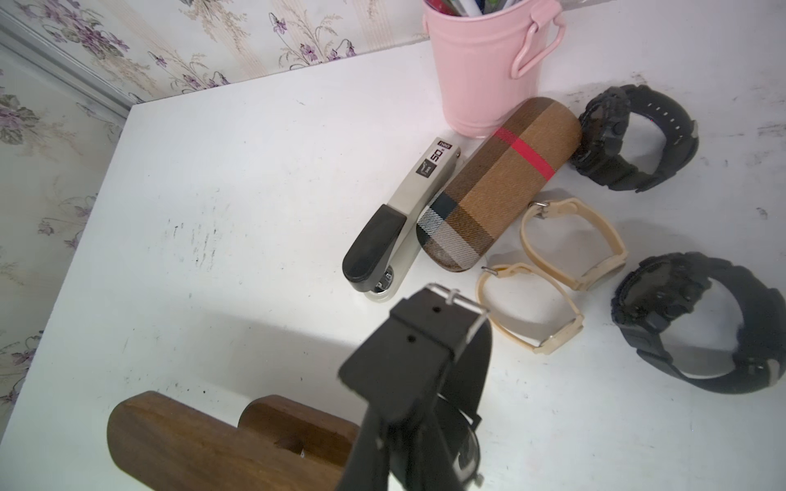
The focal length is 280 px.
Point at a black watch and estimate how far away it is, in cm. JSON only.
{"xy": [599, 162], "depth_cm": 20.5}
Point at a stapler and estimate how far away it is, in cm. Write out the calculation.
Pixel: (380, 256)
Opposite edges: (359, 291), (451, 143)
Span in the image = √((451 − 359)² + (291 − 143)²) = 174 px
Real span ≈ 14.3 cm
Distance from the camera = focal length × real span / span in the image = 280 × 14.3 / 174 = 23.0 cm
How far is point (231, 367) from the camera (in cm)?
29.1
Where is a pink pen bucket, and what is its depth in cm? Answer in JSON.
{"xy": [492, 50], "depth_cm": 18.8}
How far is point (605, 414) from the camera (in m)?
0.189
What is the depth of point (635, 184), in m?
0.206
